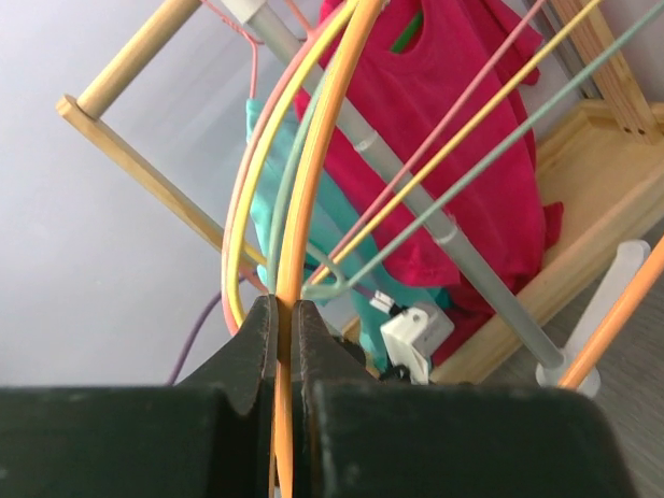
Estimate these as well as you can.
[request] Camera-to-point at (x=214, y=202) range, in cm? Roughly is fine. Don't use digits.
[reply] Sixty-eight centimetres
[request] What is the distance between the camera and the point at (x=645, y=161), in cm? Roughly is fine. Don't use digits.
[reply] Sixty-seven centimetres
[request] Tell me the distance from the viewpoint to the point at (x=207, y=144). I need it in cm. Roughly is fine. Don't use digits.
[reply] Sixty-five centimetres
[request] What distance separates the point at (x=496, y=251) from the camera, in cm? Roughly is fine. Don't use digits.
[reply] Sixty centimetres
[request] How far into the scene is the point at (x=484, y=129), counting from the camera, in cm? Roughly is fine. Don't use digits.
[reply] Sixty-one centimetres
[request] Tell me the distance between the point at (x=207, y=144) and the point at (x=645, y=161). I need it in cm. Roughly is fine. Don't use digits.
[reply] Sixty-one centimetres
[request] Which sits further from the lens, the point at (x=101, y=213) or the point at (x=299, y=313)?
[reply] The point at (x=101, y=213)
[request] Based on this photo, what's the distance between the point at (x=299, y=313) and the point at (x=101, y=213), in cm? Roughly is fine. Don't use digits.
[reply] Sixty-one centimetres
